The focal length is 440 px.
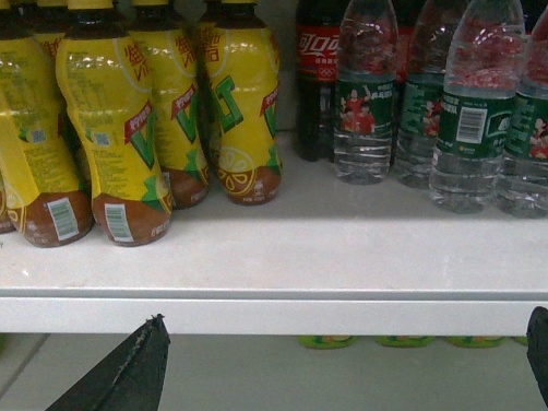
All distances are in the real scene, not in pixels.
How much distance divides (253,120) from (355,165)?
0.14 meters

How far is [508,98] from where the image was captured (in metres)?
0.38

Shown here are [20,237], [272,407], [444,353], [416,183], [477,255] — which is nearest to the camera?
[477,255]

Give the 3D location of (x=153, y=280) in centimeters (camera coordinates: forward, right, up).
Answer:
(34.7, -9.4, -5.9)

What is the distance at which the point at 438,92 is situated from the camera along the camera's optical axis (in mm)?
430

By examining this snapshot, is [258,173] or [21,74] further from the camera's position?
[258,173]

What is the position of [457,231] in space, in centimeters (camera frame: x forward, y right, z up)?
(39.9, 17.1, -2.4)

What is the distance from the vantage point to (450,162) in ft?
1.35

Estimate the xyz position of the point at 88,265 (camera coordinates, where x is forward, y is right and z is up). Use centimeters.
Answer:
(37.0, -15.2, -4.9)

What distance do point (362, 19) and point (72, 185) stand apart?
0.31 metres

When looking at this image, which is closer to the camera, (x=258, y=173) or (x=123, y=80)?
(x=123, y=80)

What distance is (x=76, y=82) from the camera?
0.33 metres

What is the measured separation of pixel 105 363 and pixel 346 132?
0.42 metres

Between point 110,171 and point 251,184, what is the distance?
13.3 centimetres

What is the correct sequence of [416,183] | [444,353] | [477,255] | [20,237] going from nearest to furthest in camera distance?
[477,255] < [20,237] < [416,183] < [444,353]

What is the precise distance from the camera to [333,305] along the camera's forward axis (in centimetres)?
32.4

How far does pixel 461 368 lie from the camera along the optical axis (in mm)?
557

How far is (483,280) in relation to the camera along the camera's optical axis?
0.33 metres

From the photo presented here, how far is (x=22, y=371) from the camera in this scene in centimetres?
59.8

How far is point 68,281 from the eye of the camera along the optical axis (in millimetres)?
350

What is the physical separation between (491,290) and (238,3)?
1.021 feet

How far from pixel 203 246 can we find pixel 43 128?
0.15 m

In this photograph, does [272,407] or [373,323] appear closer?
[373,323]
